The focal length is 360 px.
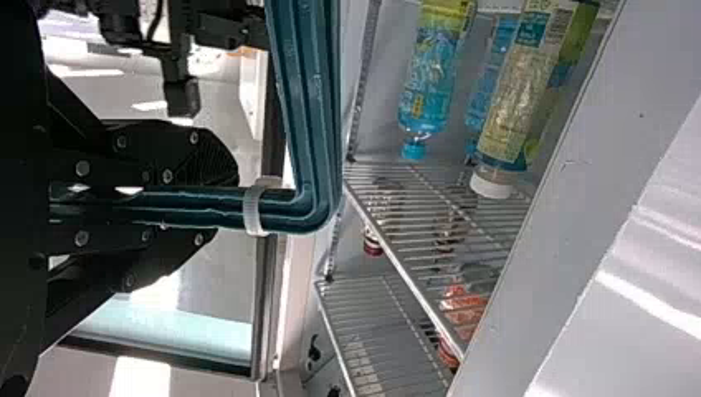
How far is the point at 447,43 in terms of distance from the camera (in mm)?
378

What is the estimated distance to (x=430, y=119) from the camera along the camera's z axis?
0.411m
